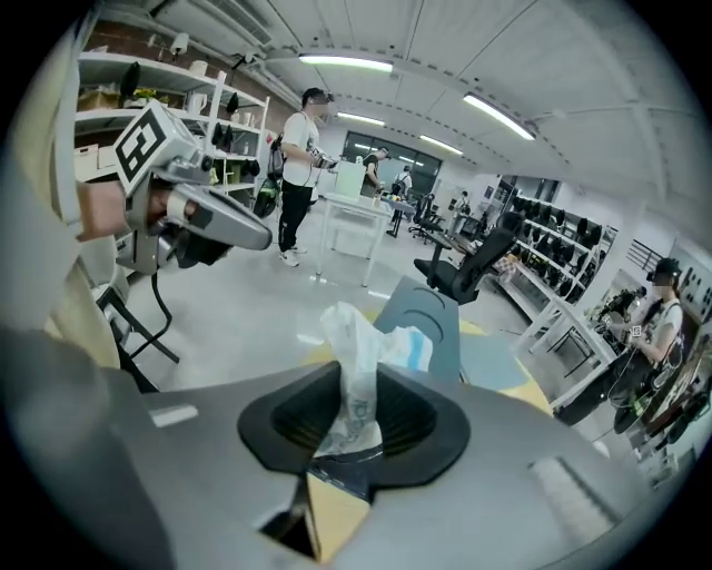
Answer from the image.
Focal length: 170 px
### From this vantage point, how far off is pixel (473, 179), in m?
4.33 m

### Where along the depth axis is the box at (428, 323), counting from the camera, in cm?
28 cm

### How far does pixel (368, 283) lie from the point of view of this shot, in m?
1.81 m

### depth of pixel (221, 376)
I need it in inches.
27 in

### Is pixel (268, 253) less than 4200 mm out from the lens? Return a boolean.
True

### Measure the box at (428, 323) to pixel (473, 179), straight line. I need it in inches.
250 in

